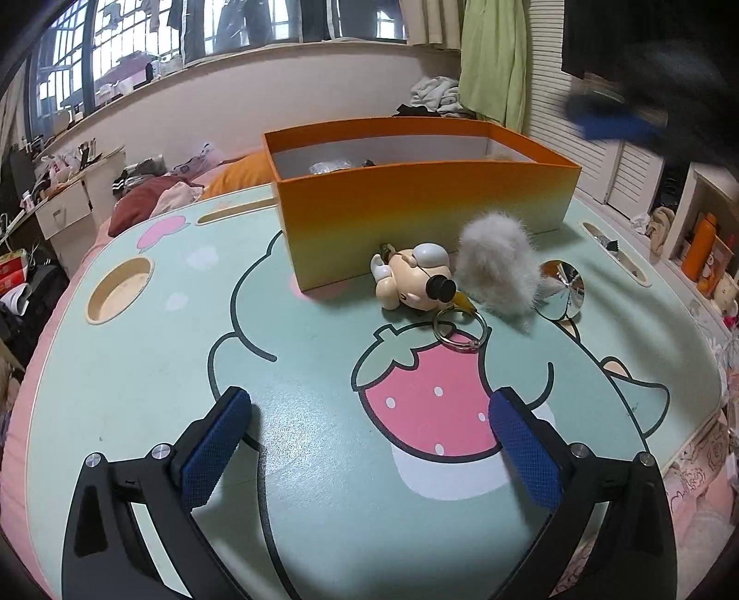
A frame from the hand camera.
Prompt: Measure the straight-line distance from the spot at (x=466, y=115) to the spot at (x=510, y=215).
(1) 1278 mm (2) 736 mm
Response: 1

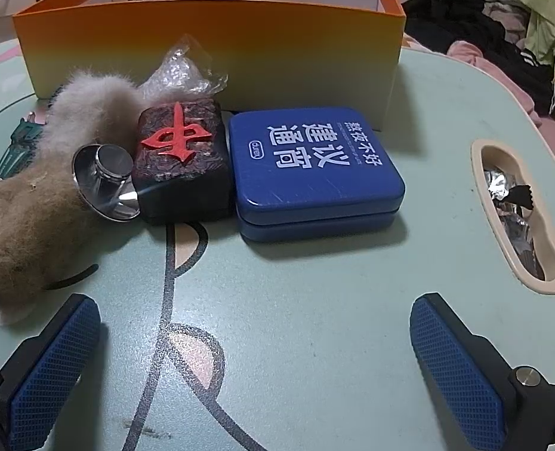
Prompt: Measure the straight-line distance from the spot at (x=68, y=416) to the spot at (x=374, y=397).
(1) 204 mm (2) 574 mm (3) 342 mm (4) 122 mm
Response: 4

